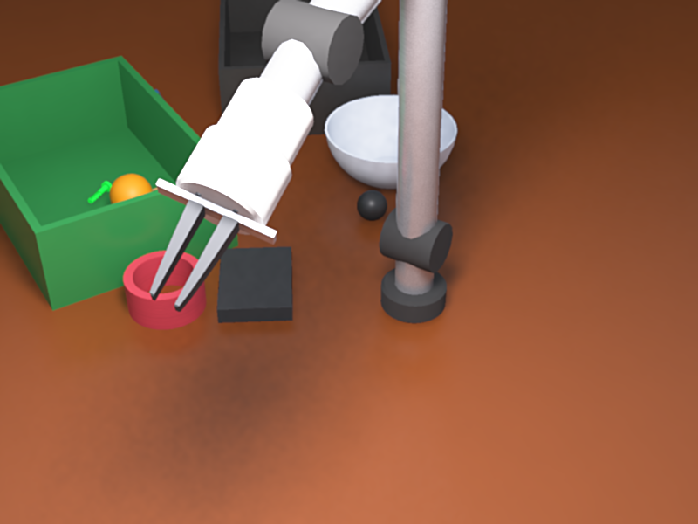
What's the length of the vector from the box at (255, 285) to the ball at (372, 205)?

0.22 metres

What distance is the box at (255, 285) from the camera at?

1.33 metres

Give me the range from the camera to the ball at (372, 205).

1.45 metres

Would you say the spot at (660, 229) sits under 0.7 metres away from the camera?

no

Report the depth value at the spot at (78, 76).

1.59 metres

Is the spot at (95, 294) less than 1 metre out from the lens?

no

Which is nearest the camera out of the spot at (366, 170) and the spot at (212, 342)?

the spot at (212, 342)

What's the distance between the spot at (95, 294) and the spot at (366, 170)?

0.41 metres

